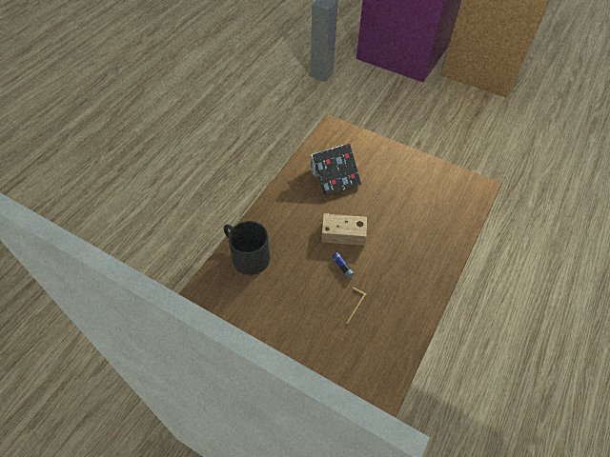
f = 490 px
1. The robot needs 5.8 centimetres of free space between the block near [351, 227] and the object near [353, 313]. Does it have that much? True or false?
True.
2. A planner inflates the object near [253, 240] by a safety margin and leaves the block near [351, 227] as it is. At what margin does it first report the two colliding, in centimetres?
12.8
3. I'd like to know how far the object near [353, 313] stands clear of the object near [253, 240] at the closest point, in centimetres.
20.2
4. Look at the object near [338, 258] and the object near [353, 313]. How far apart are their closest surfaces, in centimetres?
2.5
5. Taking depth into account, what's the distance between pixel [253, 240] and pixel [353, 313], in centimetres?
29.1
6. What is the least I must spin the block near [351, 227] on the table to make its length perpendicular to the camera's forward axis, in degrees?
5
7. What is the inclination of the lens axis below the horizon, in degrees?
55
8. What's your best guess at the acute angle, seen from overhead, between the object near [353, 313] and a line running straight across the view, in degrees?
58
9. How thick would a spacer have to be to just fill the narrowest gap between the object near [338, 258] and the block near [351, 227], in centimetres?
3.4
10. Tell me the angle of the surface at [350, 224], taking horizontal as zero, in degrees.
2
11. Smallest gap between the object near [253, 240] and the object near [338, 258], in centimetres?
14.5
